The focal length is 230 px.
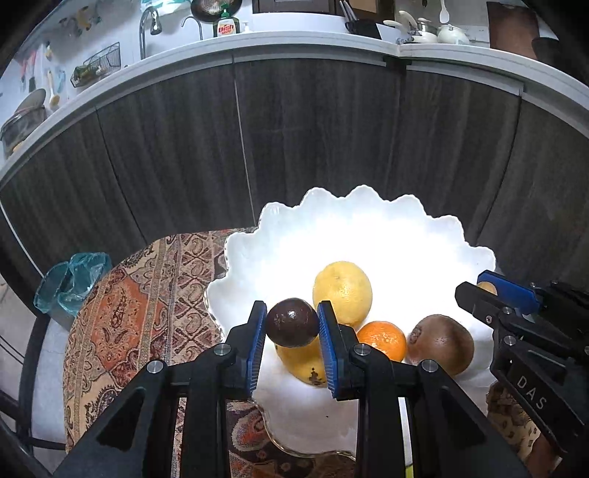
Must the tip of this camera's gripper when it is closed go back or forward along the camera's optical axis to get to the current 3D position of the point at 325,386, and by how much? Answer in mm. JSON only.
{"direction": "forward", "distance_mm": 30}

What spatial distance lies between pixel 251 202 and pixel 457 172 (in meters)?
0.554

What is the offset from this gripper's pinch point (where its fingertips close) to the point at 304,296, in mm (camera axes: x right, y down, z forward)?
(13, 14, 101)

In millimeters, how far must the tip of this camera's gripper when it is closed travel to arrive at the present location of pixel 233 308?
68

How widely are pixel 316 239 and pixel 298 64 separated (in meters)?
0.457

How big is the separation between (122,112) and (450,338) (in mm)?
750

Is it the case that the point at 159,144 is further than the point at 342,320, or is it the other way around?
the point at 159,144

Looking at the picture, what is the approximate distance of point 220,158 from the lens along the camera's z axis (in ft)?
1.801

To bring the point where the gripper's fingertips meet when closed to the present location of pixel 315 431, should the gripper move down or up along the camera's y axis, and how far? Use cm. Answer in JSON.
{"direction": "down", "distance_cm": 8.6}

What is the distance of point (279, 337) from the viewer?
0.107 meters

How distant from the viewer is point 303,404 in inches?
5.66

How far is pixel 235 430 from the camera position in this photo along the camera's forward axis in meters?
0.139

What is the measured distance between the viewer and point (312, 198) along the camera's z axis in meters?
0.265

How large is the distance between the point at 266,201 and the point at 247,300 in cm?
50.6

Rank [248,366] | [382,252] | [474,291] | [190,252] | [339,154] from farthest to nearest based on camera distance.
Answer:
[339,154] → [190,252] → [382,252] → [474,291] → [248,366]

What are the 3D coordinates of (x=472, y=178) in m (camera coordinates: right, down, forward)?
(0.358, -0.141, 0.328)

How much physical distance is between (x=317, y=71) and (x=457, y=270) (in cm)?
52.9

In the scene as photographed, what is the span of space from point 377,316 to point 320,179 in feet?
1.679

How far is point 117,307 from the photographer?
22.2 cm

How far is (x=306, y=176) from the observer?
0.629m

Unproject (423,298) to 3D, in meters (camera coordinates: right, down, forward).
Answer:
(0.146, 0.055, 0.219)

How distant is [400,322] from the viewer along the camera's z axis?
0.676ft

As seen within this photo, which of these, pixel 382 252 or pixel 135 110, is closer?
pixel 382 252

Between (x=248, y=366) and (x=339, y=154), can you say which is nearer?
(x=248, y=366)

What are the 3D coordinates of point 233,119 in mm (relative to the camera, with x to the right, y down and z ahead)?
(-147, -325, 484)

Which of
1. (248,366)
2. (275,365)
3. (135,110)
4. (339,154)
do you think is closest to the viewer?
(248,366)

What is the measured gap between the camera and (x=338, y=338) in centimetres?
8.6
